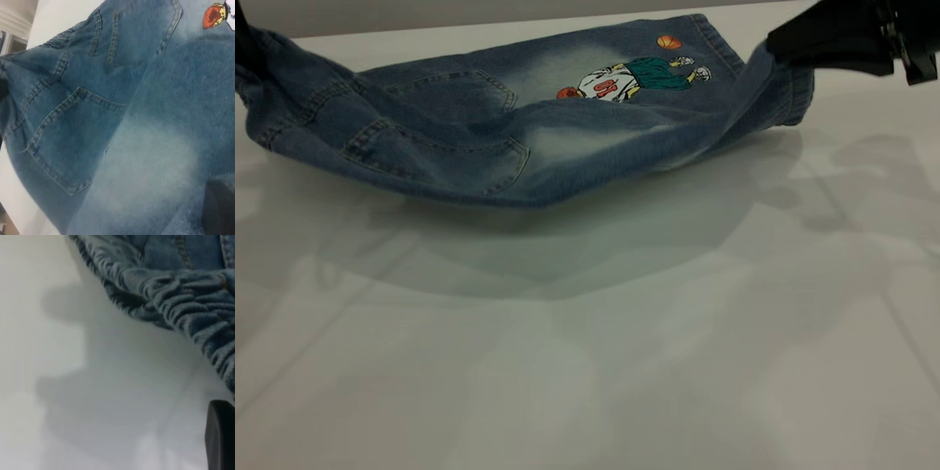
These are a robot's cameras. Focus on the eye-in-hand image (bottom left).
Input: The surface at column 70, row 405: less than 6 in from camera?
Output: No
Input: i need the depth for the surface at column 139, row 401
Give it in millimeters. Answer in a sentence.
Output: The distance between the lens and the surface at column 139, row 401 is 265 mm.
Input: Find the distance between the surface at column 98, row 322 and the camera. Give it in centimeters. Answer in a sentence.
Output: The depth of the surface at column 98, row 322 is 25.7 cm.
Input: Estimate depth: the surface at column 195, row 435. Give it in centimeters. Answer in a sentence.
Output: From the viewpoint of this photo, the surface at column 195, row 435 is 27.2 cm away.
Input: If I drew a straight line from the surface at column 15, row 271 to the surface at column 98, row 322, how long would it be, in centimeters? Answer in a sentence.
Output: Measured point to point, the surface at column 15, row 271 and the surface at column 98, row 322 are 7.7 cm apart.
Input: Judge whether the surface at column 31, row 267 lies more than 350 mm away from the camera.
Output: No
